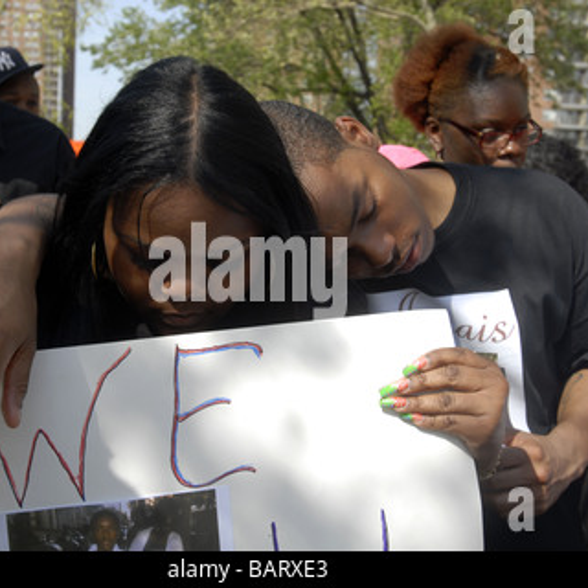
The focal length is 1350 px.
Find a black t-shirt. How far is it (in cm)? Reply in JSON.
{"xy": [537, 285], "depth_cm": 145.8}
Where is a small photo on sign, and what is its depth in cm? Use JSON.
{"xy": [122, 526], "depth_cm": 120.7}
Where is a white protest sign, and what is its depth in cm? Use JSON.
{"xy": [199, 438], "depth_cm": 123.2}
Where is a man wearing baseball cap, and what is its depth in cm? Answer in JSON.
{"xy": [13, 79], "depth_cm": 324.0}
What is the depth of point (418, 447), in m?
1.236
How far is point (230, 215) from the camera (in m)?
1.252
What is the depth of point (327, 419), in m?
1.238
